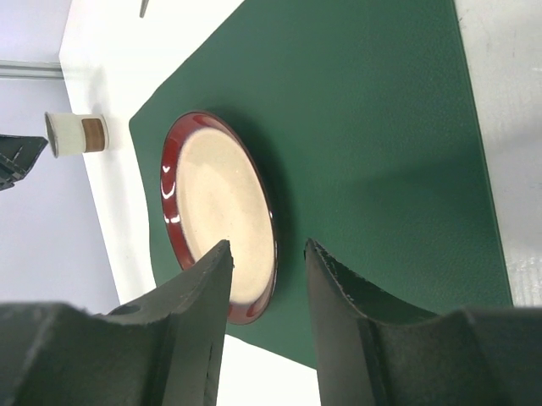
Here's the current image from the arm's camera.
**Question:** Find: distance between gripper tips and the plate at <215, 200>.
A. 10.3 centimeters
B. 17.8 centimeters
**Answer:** B. 17.8 centimeters

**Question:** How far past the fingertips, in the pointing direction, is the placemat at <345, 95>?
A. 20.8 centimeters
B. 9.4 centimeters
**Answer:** B. 9.4 centimeters

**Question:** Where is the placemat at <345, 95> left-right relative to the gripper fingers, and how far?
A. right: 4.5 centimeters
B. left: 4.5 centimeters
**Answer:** A. right: 4.5 centimeters

